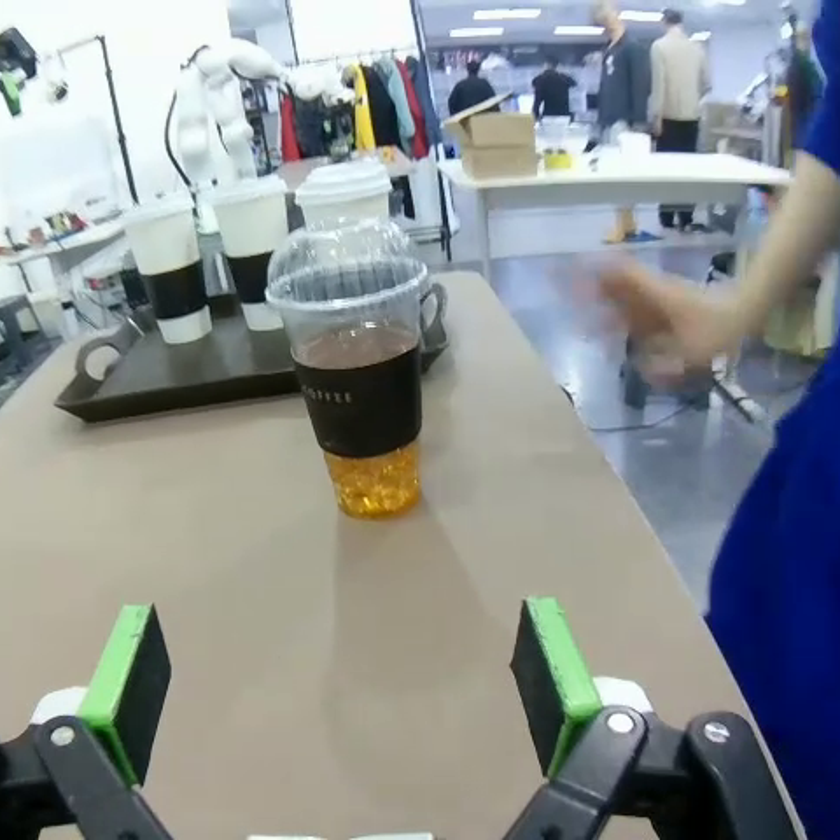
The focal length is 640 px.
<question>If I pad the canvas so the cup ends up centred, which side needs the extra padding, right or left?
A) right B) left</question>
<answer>B) left</answer>
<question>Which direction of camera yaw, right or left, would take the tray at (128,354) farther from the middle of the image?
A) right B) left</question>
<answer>A) right</answer>
